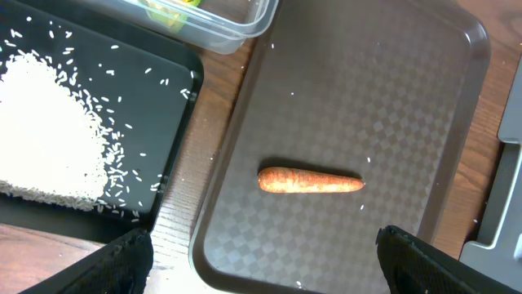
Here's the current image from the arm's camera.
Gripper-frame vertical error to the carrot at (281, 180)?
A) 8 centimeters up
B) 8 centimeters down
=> B) 8 centimeters down
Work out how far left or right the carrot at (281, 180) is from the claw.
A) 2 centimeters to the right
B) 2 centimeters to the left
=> A) 2 centimeters to the right
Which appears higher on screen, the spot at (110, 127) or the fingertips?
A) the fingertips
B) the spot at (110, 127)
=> B) the spot at (110, 127)
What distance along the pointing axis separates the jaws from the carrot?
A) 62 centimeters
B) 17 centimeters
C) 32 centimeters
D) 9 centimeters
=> B) 17 centimeters
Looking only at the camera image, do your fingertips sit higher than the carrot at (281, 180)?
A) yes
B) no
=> B) no
